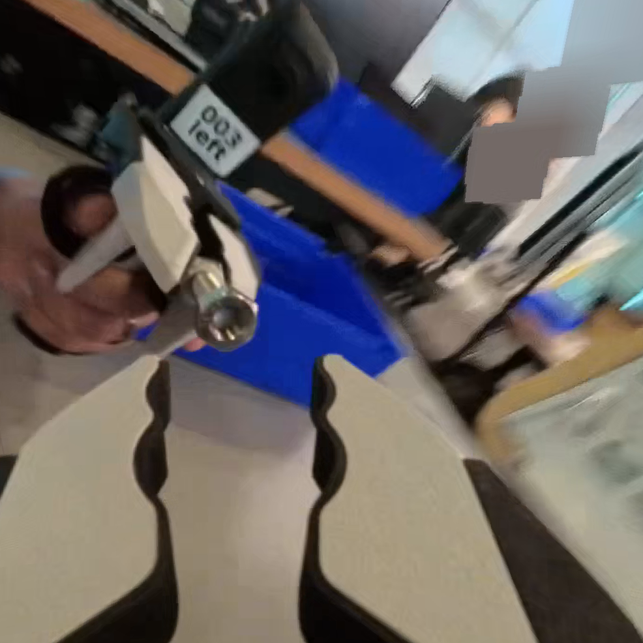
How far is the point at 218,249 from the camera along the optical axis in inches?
8.76

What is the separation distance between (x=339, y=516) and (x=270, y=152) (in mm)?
772

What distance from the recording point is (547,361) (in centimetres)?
268.7

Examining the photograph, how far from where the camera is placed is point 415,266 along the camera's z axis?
2006mm

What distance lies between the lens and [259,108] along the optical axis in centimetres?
27.8

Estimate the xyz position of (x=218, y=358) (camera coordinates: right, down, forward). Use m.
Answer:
(-0.098, 0.036, 0.473)

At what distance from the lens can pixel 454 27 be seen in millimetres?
5542

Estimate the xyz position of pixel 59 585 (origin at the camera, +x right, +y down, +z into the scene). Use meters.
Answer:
(-0.035, 0.035, 0.061)

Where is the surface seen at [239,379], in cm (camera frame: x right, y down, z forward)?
(-8.2, 5.8, 49.7)

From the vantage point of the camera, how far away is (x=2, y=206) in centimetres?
28.0

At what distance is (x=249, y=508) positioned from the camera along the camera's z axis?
1.204 feet

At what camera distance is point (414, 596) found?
0.07 metres

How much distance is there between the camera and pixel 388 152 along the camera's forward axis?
0.95m
